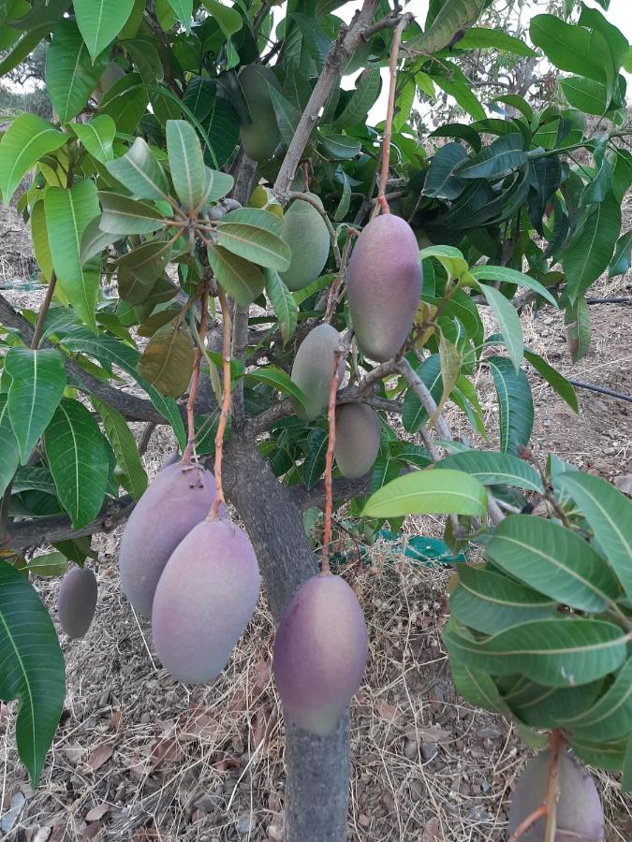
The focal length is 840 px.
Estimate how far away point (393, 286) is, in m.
0.646
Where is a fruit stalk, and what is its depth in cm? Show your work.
Position in the image: (225, 406)
Edge pixels: (213, 518), (223, 290)
Span in the image = sqrt((223 - 213)^2 + (518 - 290)^2) = 228 px
Actual span ≈ 15.5 cm
Depth = focal length * actual span / span in the image = 840 * 15.5 / 228 = 57.1 cm
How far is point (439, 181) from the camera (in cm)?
102.7
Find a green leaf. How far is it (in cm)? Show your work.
Position in the image: (68, 244)
Edge pixels: (65, 188), (91, 328)
Span in the image = sqrt((91 - 65)^2 + (328 - 188)^2) = 142 px
Actual span ≈ 12.6 cm
Depth = focal length * actual span / span in the image = 840 * 12.6 / 142 = 74.5 cm
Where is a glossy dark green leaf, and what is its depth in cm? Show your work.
Position in the image: (33, 393)
Edge pixels: (23, 464), (37, 351)
Span in the image = sqrt((37 - 23)^2 + (464 - 351)^2) = 114 px
Actual span ≈ 10.4 cm
Depth = focal length * actual span / span in the image = 840 * 10.4 / 114 = 76.6 cm
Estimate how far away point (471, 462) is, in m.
0.643
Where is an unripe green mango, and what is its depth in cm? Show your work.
Position in the image: (204, 601)
Edge pixels: (182, 679), (228, 520)
Span in the image = sqrt((228 - 182)^2 + (679 - 520)^2) = 166 px
Actual span ≈ 11.9 cm
Depth = focal length * actual span / span in the image = 840 * 11.9 / 166 = 60.2 cm
